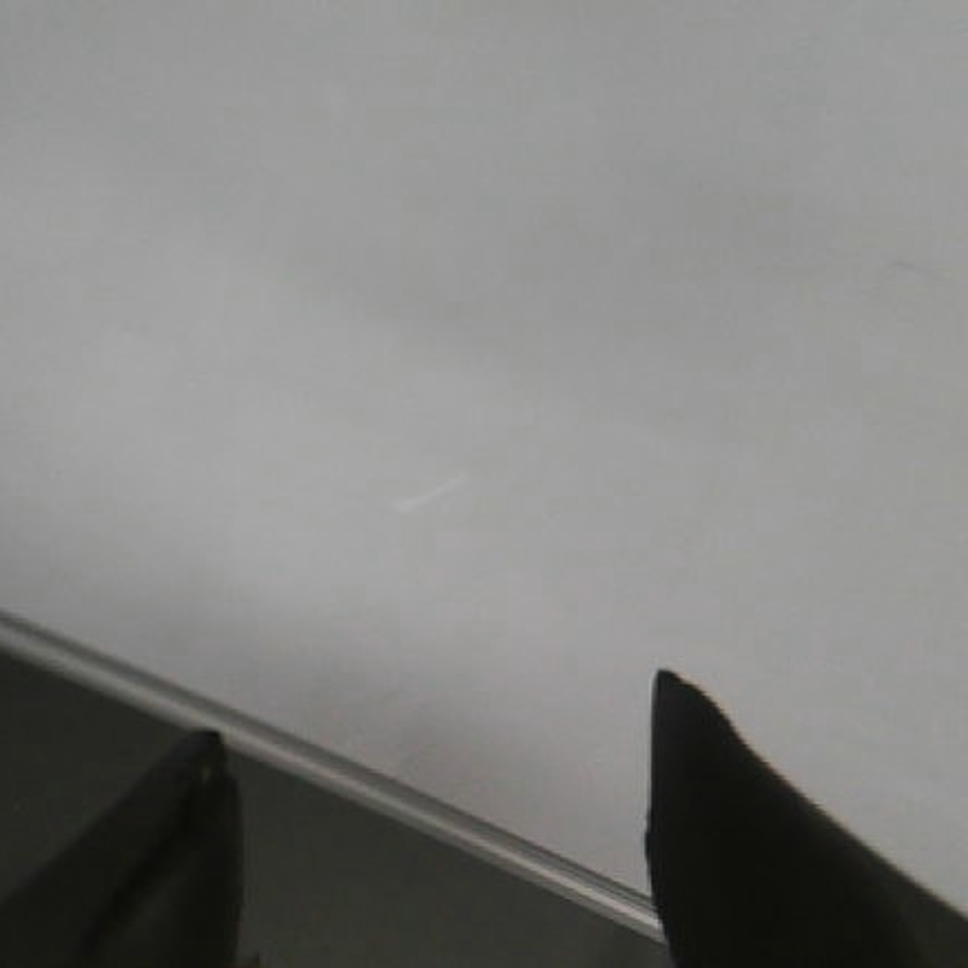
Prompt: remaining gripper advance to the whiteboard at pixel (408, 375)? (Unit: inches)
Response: About 8.8 inches

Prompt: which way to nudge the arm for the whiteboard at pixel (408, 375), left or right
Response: Left

